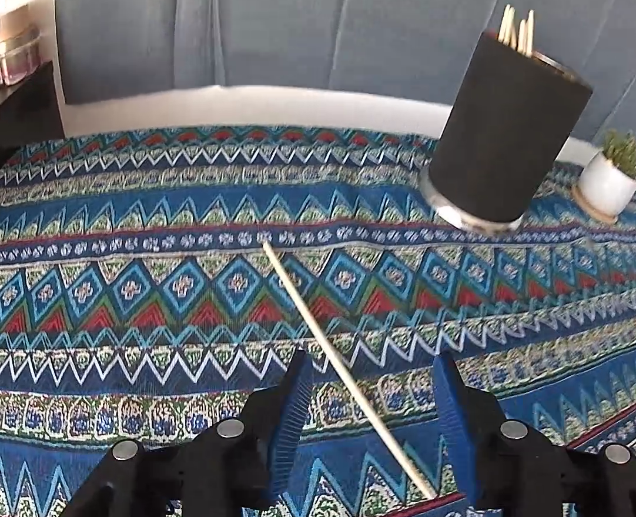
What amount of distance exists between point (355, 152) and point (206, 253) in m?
0.197

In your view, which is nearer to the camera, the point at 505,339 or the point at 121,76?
the point at 505,339

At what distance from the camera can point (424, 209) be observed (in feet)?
1.030

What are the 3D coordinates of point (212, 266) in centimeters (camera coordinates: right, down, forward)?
(-7.2, 0.5, 24.1)

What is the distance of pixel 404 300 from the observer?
0.785ft

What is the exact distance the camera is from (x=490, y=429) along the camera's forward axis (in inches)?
2.76

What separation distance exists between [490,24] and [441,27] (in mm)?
74

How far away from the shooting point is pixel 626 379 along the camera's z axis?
0.686 feet

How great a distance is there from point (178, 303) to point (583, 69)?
66.0 cm

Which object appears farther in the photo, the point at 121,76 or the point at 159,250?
the point at 121,76

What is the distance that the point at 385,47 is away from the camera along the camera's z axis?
416 mm

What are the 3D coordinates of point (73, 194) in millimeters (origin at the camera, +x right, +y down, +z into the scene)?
(-226, -59, 273)

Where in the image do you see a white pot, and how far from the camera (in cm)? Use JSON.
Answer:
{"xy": [608, 182], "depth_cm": 34.1}

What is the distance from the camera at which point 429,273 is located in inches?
10.39

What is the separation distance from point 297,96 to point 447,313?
14.23 inches

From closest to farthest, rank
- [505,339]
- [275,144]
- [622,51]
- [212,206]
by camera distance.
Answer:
[505,339] < [212,206] < [275,144] < [622,51]

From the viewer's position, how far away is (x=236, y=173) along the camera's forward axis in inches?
12.48

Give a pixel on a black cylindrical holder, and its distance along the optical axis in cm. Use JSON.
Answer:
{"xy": [508, 140], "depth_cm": 24.7}

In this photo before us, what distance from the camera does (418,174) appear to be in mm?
354

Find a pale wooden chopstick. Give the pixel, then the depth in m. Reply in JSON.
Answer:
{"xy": [341, 365], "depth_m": 0.203}
